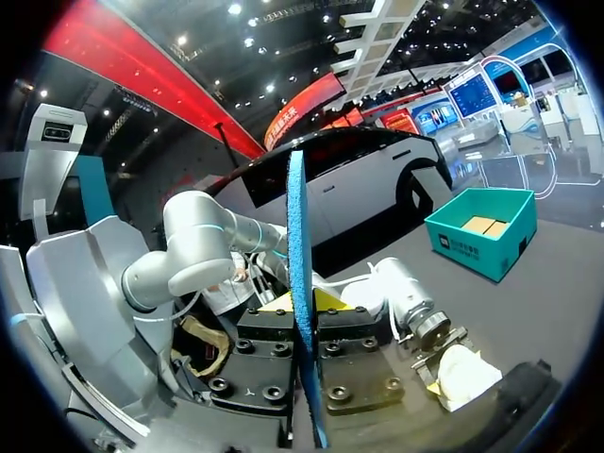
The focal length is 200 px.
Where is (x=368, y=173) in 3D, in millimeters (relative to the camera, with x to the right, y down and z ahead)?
(844, -604, 2590)

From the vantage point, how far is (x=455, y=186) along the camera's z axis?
373.0cm

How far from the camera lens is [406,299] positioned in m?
0.367

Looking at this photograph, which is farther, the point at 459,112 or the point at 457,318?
the point at 459,112

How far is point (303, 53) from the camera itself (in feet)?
14.981

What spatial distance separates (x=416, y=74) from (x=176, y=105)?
8523 mm

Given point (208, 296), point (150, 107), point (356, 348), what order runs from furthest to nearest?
point (150, 107)
point (208, 296)
point (356, 348)

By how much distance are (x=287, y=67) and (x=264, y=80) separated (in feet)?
2.742

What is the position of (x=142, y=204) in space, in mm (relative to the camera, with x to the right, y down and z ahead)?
(-5591, -451, 5120)

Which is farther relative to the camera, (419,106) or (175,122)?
(419,106)

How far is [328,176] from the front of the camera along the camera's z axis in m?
2.603

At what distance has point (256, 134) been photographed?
240.30 inches

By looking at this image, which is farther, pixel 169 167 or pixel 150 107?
pixel 169 167

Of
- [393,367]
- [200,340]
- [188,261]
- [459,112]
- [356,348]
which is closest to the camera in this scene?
[356,348]

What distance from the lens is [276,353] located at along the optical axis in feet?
0.211

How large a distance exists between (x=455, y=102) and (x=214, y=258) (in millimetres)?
8608

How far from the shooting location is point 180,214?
1.030 ft

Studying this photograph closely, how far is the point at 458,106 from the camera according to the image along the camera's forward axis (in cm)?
494.8

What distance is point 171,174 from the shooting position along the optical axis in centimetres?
526.5

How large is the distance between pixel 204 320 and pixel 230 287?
859 millimetres

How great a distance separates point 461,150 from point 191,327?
7674 millimetres

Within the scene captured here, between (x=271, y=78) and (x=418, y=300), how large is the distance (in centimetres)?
680.4

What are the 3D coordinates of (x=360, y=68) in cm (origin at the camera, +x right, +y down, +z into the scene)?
(191.6, -524.0, 542.1)
